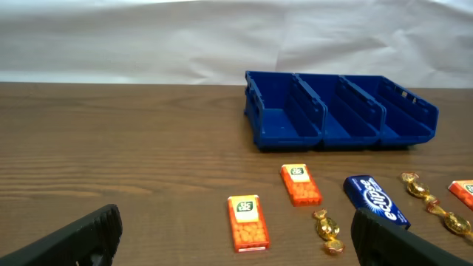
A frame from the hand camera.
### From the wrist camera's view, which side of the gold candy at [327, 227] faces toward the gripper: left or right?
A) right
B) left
B) left

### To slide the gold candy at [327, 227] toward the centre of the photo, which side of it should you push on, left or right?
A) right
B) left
A) right

